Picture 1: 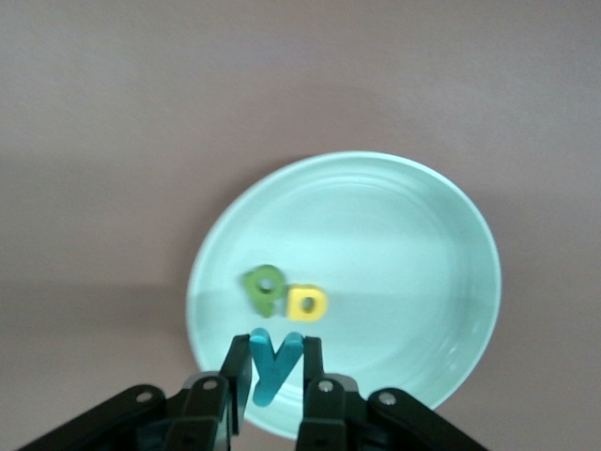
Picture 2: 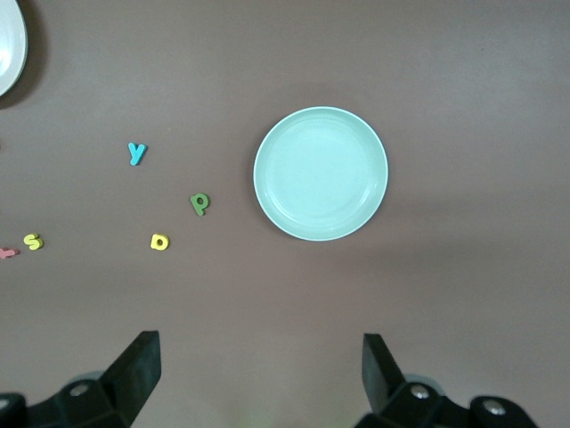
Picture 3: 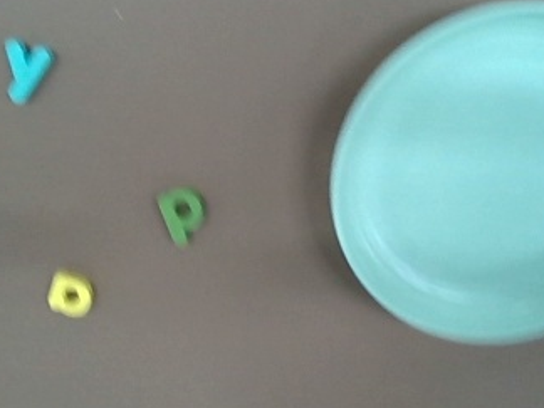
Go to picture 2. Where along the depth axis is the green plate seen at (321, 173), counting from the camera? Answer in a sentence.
The green plate seen at (321, 173) sits about 52.8 cm away.
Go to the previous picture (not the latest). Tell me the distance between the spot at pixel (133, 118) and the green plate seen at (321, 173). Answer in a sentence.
I'd say 29.1 cm.
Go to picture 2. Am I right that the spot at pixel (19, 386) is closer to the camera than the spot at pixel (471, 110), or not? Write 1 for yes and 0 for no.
0
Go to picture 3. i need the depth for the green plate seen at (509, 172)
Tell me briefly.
About 38.2 cm from the camera.
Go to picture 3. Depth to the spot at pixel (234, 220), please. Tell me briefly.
Close to 39.9 cm.
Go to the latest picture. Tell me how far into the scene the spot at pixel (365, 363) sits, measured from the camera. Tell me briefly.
Roughly 43.4 cm from the viewpoint.
